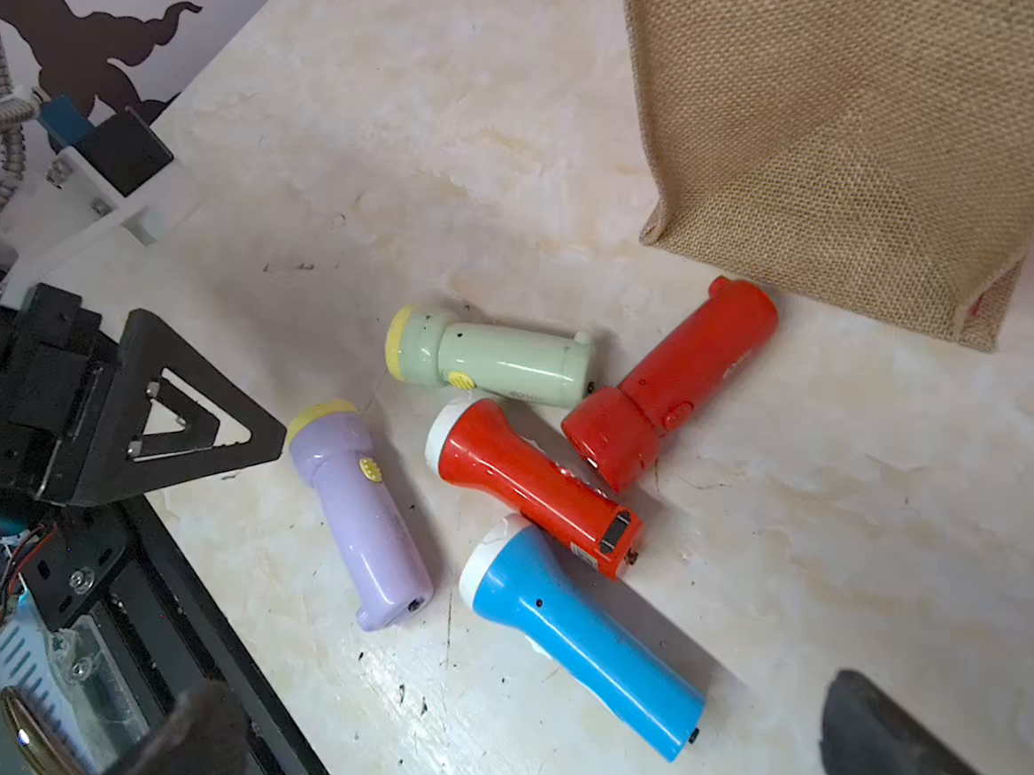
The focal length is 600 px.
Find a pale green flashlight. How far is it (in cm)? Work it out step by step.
Position in the image: (527, 364)
Endpoints: (387, 340), (590, 372)
Apparent size = √((590 - 387)² + (372 - 340)²) = 206 px
Real size ≈ 11.9 cm
Depth = focal length · real size / apparent size = 600 · 11.9 / 206 = 34.7 cm
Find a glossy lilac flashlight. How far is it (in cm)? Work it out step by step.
Position in the image: (332, 456)
Endpoints: (314, 406), (401, 617)
Apparent size = √((401 - 314)² + (617 - 406)²) = 228 px
Real size ≈ 12.1 cm
Depth = focal length · real size / apparent size = 600 · 12.1 / 228 = 31.8 cm
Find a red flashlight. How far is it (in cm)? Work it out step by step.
Position in the image: (615, 427)
Endpoints: (587, 460), (766, 295)
Apparent size = √((766 - 587)² + (460 - 295)²) = 243 px
Real size ≈ 12.2 cm
Depth = focal length · real size / apparent size = 600 · 12.2 / 243 = 30.1 cm
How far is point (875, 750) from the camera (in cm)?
8.2
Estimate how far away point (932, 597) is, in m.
0.262
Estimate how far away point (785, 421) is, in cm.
30.9
